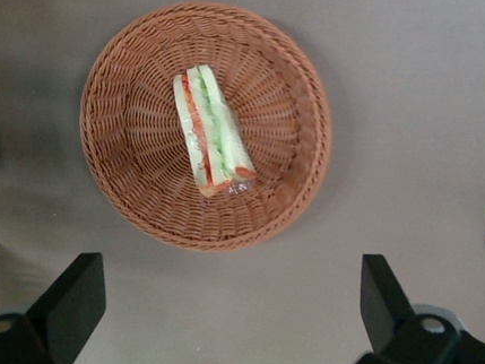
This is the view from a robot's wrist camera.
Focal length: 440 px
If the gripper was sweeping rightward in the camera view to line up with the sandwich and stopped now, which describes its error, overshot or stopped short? Overshot
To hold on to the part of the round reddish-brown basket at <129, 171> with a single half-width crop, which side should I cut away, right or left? Right
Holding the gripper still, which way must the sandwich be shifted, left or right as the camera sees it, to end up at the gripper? Right
